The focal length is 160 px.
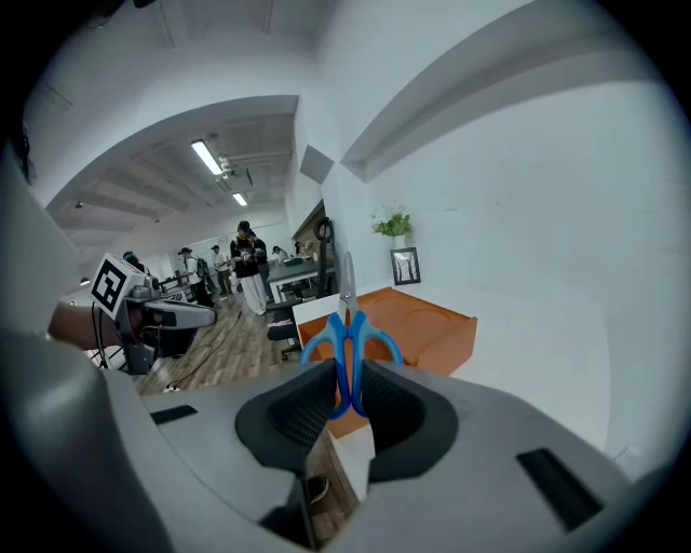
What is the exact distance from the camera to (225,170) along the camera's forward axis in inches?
104.22

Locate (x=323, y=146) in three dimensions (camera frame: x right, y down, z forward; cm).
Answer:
(-16.4, -90.3, 93.0)

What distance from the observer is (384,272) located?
44.39 inches

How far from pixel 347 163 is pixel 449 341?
3.960 ft

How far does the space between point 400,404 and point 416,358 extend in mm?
145

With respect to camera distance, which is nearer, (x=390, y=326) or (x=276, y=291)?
(x=390, y=326)

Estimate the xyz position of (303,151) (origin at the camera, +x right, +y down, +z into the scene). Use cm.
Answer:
(-32.3, -94.6, 101.6)

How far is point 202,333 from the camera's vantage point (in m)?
2.360

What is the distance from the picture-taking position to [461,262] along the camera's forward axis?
580 millimetres

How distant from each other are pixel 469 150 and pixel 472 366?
2.199ft

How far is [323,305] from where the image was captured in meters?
0.644

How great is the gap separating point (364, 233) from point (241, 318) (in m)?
3.051

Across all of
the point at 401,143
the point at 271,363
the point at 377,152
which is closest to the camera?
the point at 401,143

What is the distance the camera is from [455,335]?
21.9 centimetres

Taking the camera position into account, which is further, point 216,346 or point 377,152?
point 216,346

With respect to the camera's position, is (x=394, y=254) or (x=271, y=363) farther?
(x=271, y=363)

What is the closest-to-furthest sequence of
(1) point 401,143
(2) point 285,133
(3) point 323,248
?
(1) point 401,143 < (3) point 323,248 < (2) point 285,133

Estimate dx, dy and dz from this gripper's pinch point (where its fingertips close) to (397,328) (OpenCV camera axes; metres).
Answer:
(0.097, 0.036, 0.172)

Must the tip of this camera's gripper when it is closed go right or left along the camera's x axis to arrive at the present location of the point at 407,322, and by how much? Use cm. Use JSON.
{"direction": "right", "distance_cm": 12.0}

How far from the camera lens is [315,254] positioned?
8.469 feet

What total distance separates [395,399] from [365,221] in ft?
3.752

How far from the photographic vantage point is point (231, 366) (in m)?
1.475

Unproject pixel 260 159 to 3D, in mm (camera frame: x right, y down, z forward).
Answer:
(-1899, -2623, 2869)

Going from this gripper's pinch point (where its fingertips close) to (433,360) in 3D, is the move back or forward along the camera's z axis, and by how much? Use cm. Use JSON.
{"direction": "forward", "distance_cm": 9.8}

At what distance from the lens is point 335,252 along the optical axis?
1421 mm

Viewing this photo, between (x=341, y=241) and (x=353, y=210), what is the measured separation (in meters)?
0.250

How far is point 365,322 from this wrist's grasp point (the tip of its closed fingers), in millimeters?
36
